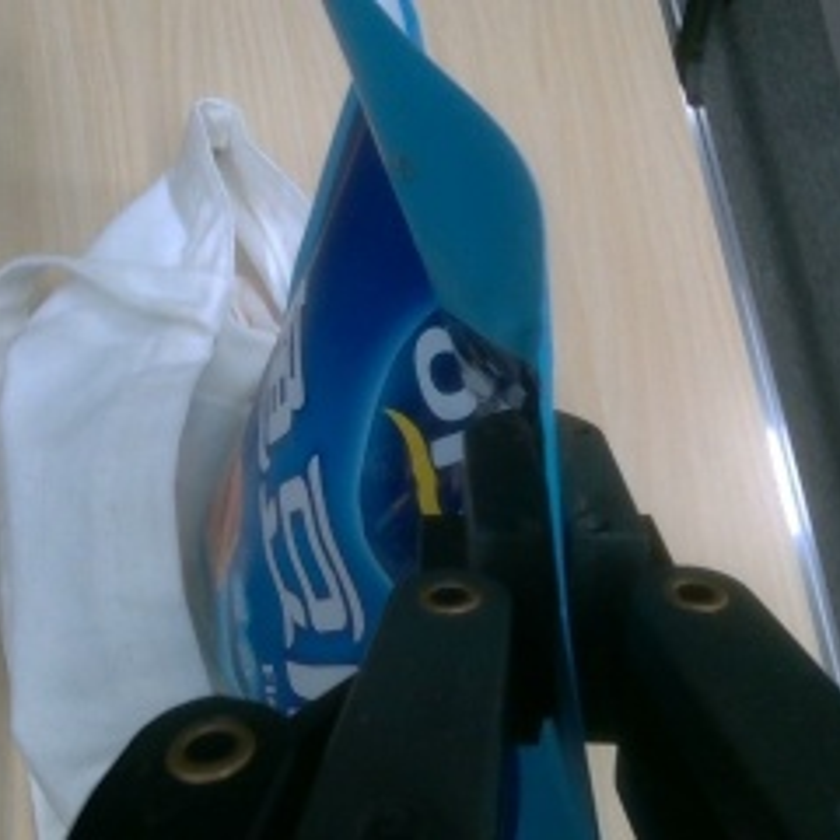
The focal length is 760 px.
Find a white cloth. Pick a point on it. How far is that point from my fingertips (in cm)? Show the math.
Where the fingertips would meet: at (513, 464), depth ~ 11.2 cm
White cloth: at (138, 351), depth ~ 29.8 cm
Ahead = object depth - fingertip depth = 29.8 - 11.2 = 18.6 cm
Right of the fingertips ~ -13.2 cm
Down from the fingertips ~ -3.3 cm
Distance = sqrt(ahead**2 + right**2 + down**2) = sqrt(18.6**2 + (-13.2)**2 + (-3.3)**2) = 23.0 cm
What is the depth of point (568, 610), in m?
0.079
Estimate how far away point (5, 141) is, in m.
0.374
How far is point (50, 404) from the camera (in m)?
0.283
